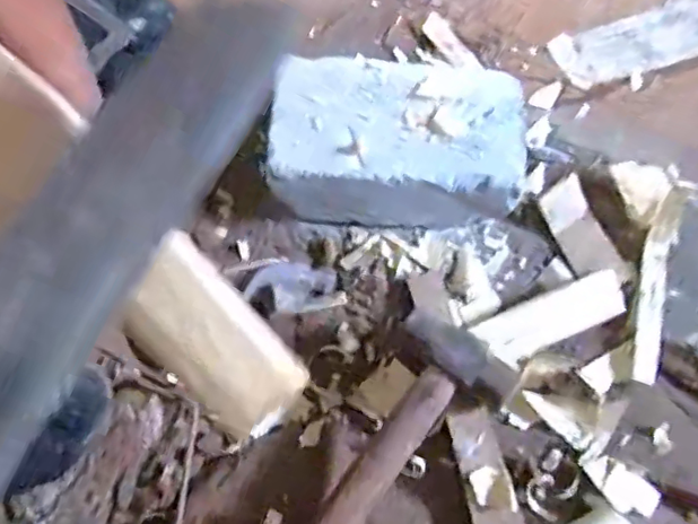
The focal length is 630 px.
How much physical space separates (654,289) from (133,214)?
1.508 ft

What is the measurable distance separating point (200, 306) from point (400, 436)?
32.3cm

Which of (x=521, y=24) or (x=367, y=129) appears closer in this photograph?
(x=367, y=129)

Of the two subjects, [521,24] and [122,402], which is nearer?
[122,402]

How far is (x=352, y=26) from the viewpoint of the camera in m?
0.607

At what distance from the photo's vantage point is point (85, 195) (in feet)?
0.467

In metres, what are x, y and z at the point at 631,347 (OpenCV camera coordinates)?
(0.219, 0.066, 0.491)

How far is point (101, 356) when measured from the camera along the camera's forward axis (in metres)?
0.529

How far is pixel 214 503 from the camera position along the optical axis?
0.483 m

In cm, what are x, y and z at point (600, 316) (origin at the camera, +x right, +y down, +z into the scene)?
(20.6, 4.5, 51.9)

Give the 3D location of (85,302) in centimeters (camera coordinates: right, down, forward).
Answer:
(-6.3, 1.0, 15.2)

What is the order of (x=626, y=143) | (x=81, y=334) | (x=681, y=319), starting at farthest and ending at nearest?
(x=626, y=143) > (x=681, y=319) > (x=81, y=334)

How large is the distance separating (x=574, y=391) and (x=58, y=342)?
16.98 inches

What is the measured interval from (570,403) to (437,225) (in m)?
0.181

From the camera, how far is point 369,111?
511 mm

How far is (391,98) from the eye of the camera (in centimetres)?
51.4

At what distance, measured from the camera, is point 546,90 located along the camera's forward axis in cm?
60.4

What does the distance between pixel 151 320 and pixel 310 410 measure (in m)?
0.378

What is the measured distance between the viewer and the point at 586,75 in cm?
59.3

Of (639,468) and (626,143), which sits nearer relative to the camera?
(639,468)

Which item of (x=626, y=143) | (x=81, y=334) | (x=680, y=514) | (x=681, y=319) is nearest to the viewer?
(x=81, y=334)

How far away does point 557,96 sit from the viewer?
60.3cm
